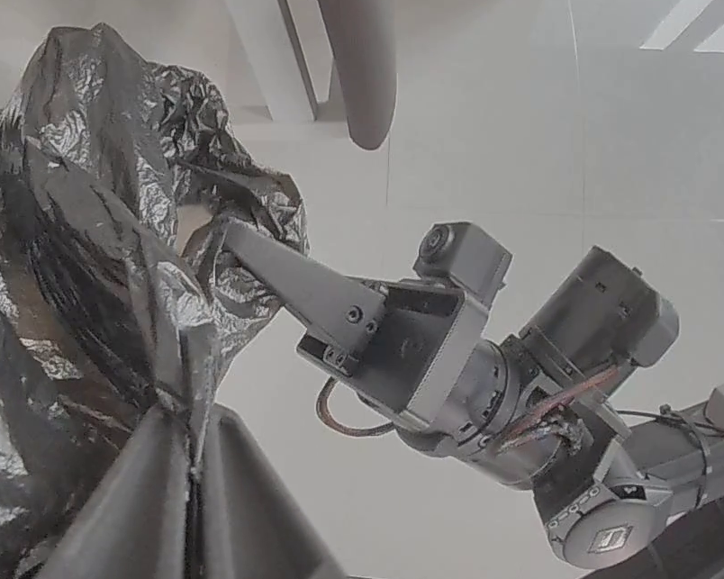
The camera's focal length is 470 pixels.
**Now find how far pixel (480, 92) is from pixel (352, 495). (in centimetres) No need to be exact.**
approx 86 centimetres

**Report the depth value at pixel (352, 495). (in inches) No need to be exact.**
39 inches, roughly.

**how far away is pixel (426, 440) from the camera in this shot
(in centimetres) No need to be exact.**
Pixel (426, 440) sits about 23 centimetres away.

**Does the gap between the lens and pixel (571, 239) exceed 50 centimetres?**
Yes

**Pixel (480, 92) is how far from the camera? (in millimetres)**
Somewhere near 941 millimetres.

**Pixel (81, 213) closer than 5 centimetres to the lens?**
No

